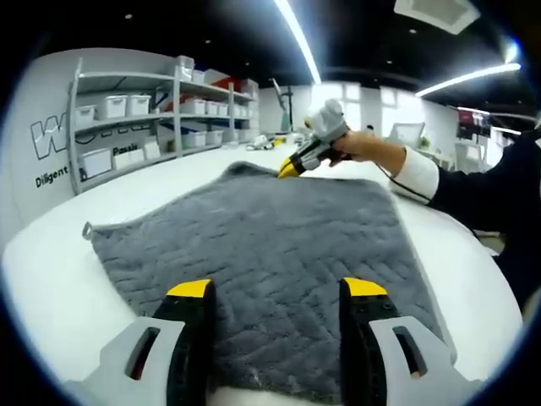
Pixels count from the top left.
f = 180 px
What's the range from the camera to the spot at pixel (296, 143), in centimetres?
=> 143.8 centimetres
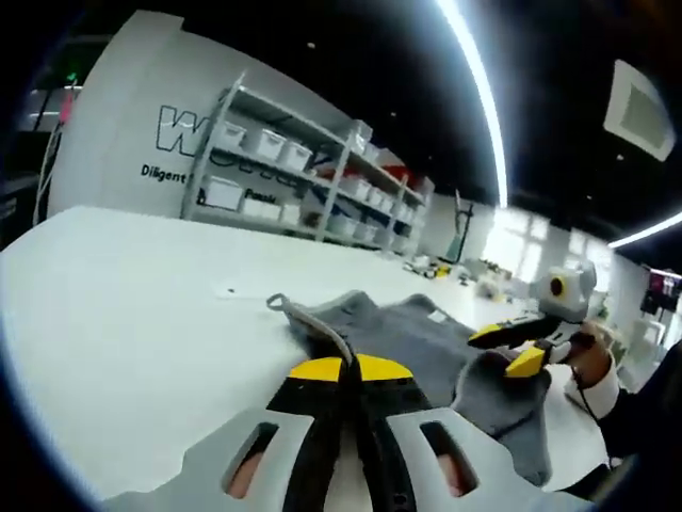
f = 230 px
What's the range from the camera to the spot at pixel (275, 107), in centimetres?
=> 176.1 centimetres
